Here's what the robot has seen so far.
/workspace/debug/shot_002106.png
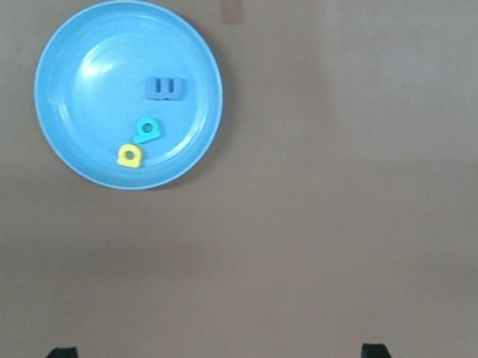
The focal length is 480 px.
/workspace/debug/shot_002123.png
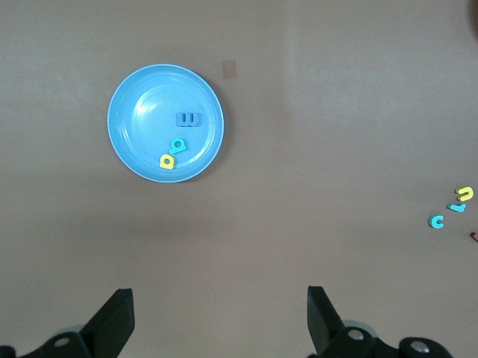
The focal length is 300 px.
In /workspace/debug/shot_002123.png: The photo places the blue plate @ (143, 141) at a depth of 52.3 centimetres.
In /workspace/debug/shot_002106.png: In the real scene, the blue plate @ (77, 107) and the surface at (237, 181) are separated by 19.2 centimetres, point to point.
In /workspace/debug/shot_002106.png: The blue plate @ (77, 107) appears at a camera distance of 52.5 centimetres.
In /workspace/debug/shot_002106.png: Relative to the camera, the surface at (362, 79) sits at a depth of 51.5 centimetres.
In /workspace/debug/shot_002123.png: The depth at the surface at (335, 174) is 52.8 centimetres.
